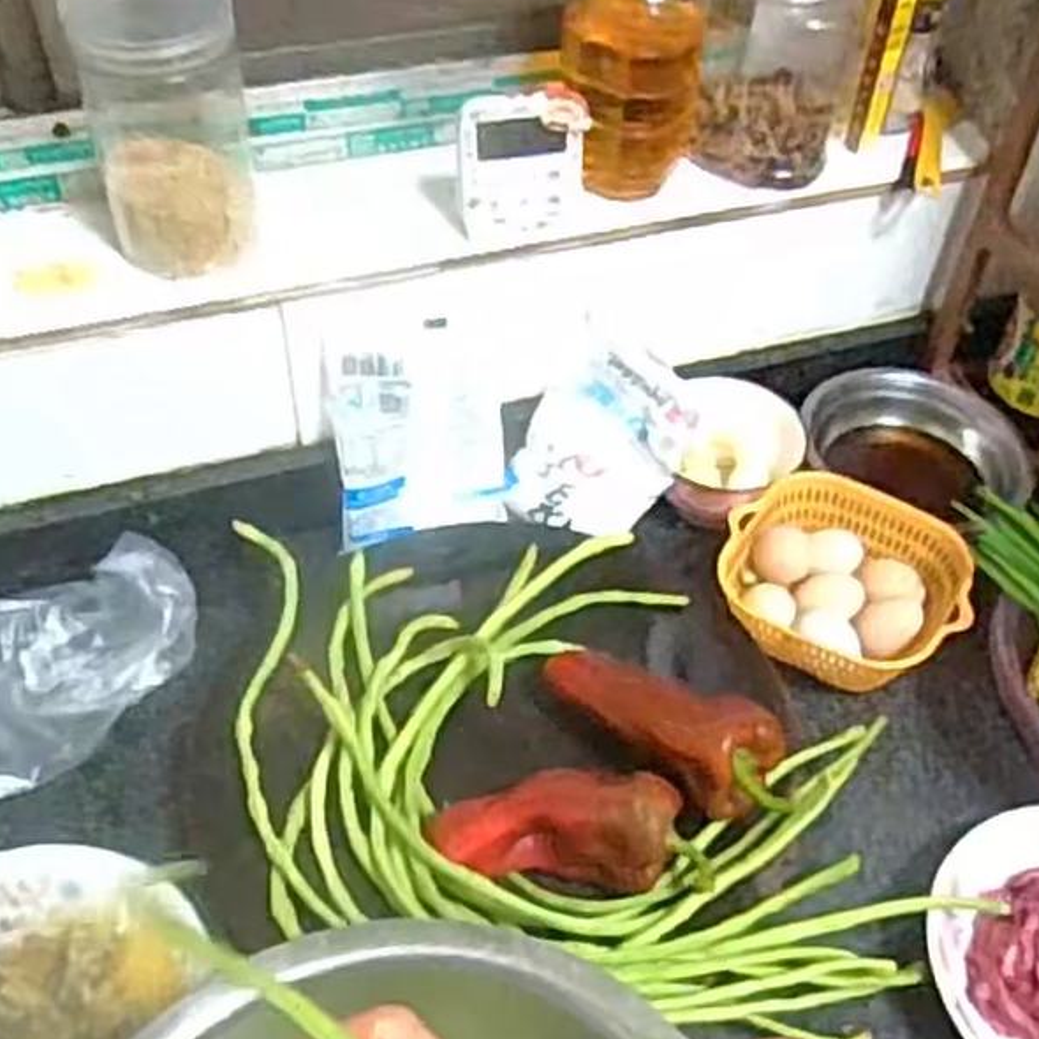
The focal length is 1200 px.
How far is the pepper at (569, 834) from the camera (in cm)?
61.4
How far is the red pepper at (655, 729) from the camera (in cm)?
66.3
